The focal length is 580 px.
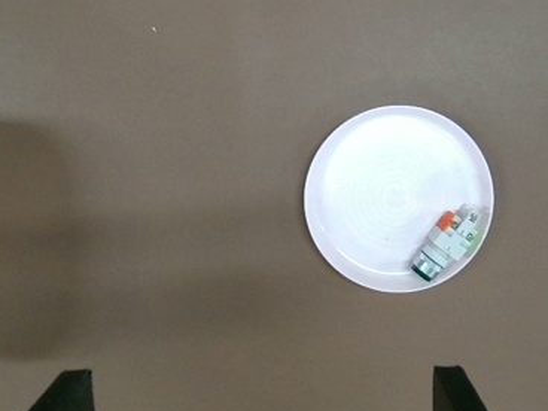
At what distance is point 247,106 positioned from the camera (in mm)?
579

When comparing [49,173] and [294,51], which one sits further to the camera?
[49,173]

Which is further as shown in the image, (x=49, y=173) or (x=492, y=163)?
(x=49, y=173)

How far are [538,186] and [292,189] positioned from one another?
0.246 metres

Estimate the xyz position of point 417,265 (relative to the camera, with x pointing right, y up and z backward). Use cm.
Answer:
(14.0, -5.8, -55.7)

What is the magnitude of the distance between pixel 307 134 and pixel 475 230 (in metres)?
0.188

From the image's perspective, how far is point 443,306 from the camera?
1.922 ft

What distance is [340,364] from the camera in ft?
1.983

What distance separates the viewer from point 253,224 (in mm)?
594

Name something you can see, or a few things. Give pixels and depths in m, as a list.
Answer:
- plate (380,183): 0.574 m

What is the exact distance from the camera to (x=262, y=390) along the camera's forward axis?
2.021 feet

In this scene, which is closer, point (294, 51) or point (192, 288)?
point (294, 51)

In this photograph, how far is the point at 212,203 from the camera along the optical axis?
59.6cm

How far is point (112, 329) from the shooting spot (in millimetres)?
623

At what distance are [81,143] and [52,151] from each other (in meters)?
0.031

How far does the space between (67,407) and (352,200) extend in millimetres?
460

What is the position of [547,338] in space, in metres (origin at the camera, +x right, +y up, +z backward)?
(0.278, -0.135, -0.580)

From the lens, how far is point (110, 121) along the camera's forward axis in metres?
0.594
